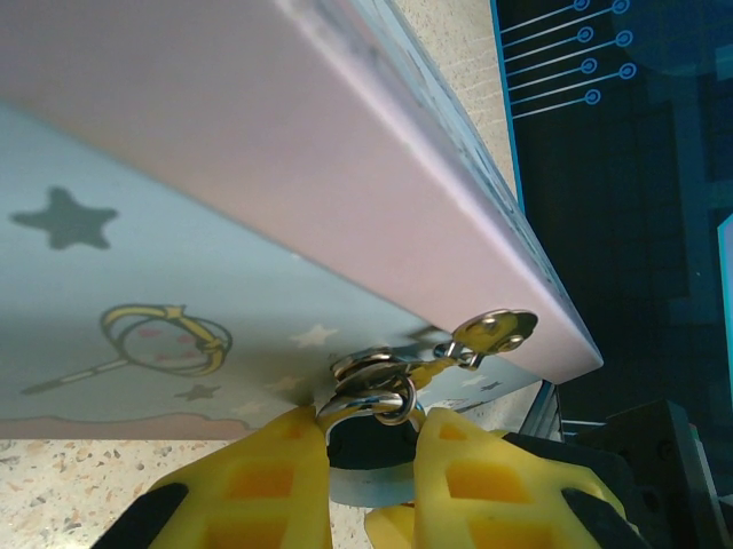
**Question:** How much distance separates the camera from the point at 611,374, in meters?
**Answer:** 0.586 m.

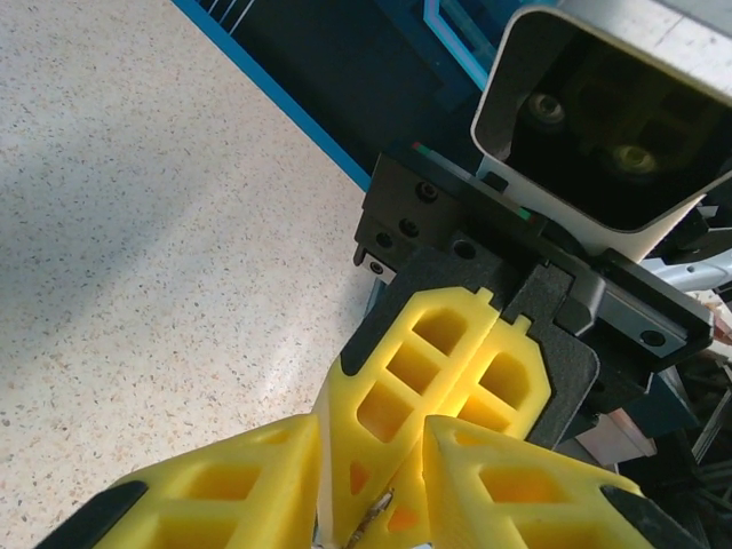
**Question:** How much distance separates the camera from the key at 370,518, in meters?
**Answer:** 0.091 m.

